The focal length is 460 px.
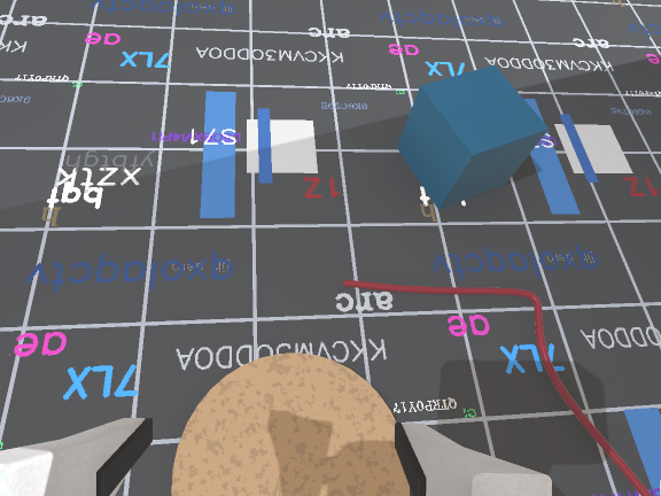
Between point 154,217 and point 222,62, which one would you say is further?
point 222,62

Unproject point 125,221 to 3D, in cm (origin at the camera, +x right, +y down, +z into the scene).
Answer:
(-10.9, -1.4, 24.3)

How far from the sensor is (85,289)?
0.731 feet

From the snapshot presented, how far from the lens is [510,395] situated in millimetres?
226

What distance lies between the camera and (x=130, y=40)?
1.001ft

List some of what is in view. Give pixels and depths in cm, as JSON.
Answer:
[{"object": "cube", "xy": [468, 134], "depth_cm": 23.5}, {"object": "coaster", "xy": [289, 448], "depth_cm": 19.8}]

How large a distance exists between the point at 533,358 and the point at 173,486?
0.18 m

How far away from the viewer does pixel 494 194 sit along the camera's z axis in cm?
28.3

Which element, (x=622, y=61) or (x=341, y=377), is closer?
(x=341, y=377)

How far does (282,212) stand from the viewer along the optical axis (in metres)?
0.26

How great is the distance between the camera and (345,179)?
274mm

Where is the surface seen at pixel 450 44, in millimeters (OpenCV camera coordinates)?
(89, -151, 344)

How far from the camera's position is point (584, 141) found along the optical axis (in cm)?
31.4

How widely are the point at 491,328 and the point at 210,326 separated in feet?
0.47

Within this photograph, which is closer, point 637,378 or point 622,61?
point 637,378

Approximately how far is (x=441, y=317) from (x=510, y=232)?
72mm

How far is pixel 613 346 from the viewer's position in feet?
0.81

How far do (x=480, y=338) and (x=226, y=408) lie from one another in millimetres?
130
